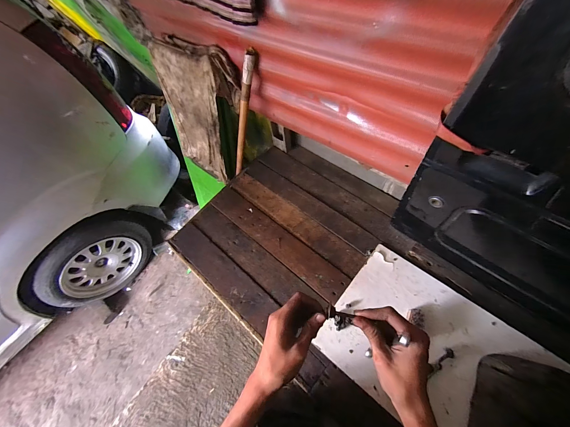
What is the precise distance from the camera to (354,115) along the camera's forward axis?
679 mm

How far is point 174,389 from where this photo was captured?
118.9 centimetres

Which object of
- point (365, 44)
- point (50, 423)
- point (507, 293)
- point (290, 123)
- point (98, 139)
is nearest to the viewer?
point (365, 44)

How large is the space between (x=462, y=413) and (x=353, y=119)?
0.747 meters

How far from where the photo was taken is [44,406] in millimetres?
1281

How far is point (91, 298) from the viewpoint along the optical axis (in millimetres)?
1421

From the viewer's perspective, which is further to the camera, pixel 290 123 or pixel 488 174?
pixel 290 123

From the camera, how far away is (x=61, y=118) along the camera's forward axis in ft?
3.286

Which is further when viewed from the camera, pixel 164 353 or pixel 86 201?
pixel 164 353

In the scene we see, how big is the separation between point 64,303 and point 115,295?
0.261m

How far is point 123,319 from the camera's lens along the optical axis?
4.877 feet

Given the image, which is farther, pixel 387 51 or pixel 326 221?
pixel 326 221

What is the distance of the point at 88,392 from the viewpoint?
129.9 cm

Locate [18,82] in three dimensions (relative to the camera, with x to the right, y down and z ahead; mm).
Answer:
(-928, -458, 873)

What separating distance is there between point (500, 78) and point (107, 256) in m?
1.688

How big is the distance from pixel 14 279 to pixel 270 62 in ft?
4.423

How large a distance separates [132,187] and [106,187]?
13.5 centimetres

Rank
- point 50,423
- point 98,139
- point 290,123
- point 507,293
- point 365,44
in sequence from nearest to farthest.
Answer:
point 365,44, point 507,293, point 290,123, point 98,139, point 50,423

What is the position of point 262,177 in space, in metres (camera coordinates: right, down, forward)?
(-0.086, -0.140, 0.973)

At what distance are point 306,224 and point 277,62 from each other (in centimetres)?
49.4

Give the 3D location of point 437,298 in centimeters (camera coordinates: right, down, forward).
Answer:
(42.2, 23.6, 69.5)

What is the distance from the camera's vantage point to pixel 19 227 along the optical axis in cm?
102.0

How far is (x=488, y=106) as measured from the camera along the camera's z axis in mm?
395
